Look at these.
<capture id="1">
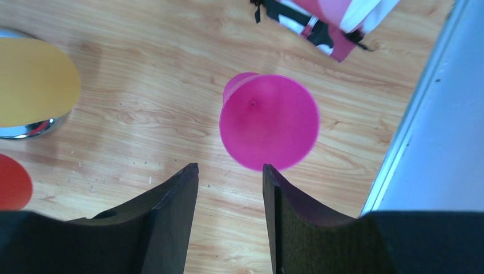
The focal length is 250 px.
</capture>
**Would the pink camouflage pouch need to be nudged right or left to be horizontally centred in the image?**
left

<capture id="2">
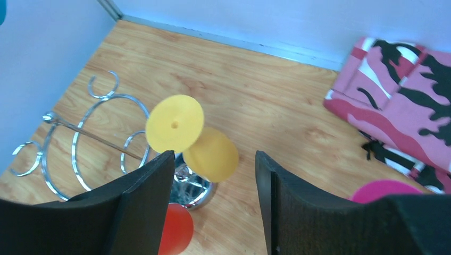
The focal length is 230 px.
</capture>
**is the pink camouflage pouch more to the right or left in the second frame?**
right

